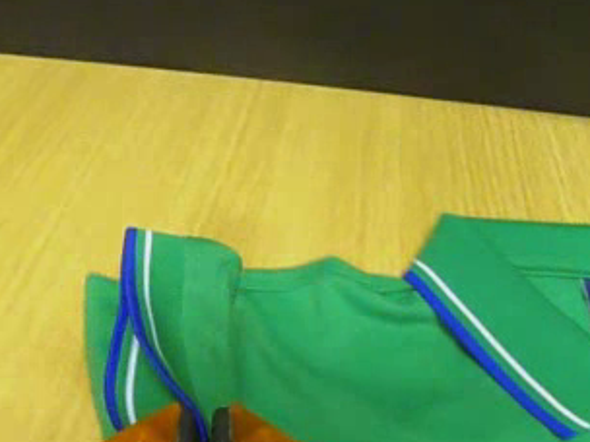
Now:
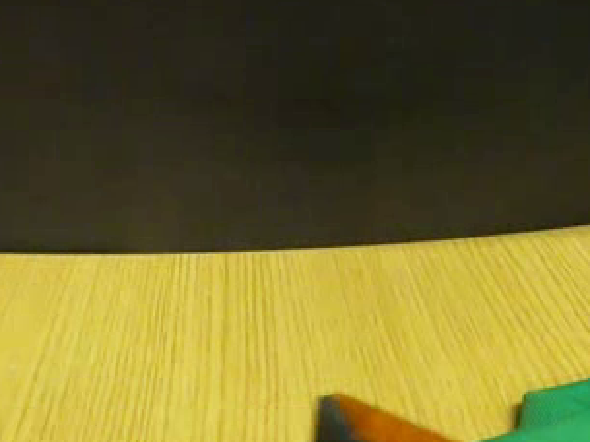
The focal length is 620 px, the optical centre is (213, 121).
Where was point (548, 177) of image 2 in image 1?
[517, 62]
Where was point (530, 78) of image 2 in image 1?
out of view
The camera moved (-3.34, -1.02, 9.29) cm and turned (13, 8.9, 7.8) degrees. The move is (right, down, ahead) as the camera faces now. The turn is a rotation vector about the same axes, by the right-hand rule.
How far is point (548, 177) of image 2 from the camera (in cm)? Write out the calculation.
In image 1: (517, 62)
Lens distortion: too large to triangulate
Estimated depth ~ 25.2 cm
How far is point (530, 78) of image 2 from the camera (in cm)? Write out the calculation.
In image 1: out of view, so can't triangulate
Estimated depth ~ 22.9 cm
